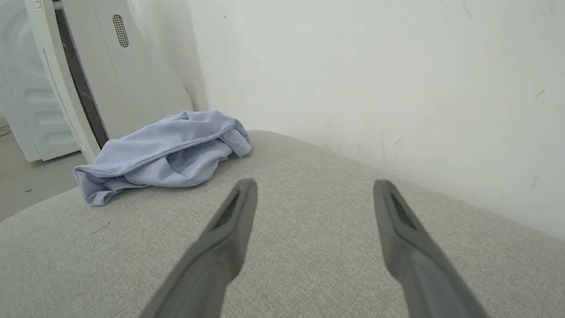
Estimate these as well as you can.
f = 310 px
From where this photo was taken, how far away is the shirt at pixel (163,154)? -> 43.4 cm
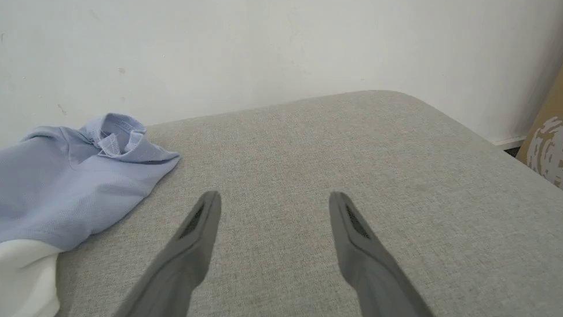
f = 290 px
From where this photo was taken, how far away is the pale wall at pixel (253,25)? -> 47.8 cm
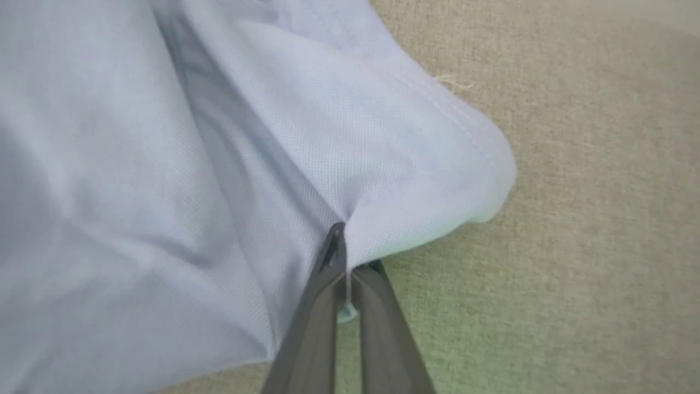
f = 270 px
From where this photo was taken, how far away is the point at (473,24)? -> 14.4 cm
